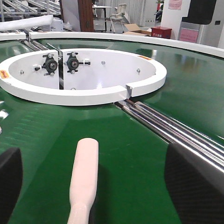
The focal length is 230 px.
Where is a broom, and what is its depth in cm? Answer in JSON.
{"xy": [84, 178], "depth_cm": 32.7}
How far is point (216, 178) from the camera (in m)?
0.084
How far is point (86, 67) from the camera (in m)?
1.180
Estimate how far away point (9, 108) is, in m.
0.637
